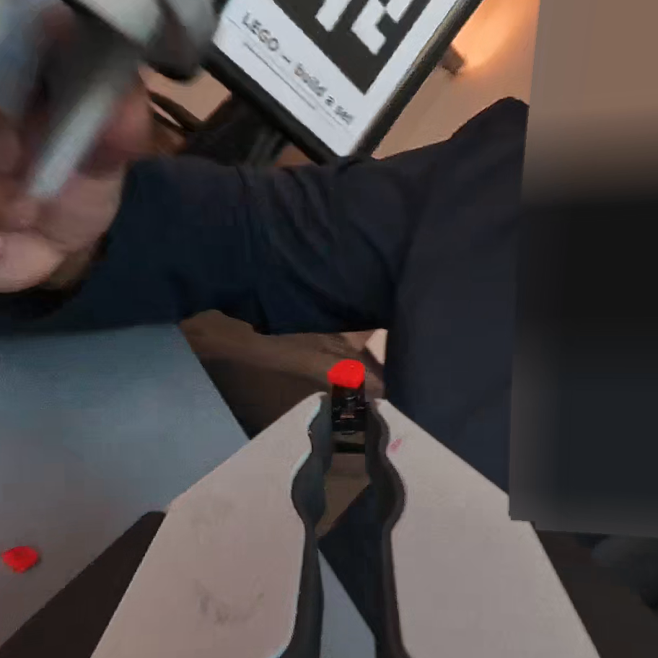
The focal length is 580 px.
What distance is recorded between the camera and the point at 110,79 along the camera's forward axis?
0.14 meters

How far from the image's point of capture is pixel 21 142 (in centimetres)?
17.6

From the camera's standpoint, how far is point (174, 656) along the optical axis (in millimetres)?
65

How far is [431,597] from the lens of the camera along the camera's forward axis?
73mm

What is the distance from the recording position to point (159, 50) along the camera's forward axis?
12.8cm

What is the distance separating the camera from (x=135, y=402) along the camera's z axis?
0.29 metres
